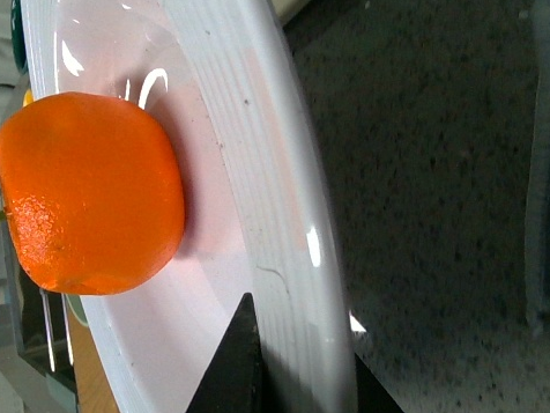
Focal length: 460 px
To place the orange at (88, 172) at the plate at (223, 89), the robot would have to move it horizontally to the right in the image.
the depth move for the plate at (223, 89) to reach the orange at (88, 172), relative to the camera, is farther
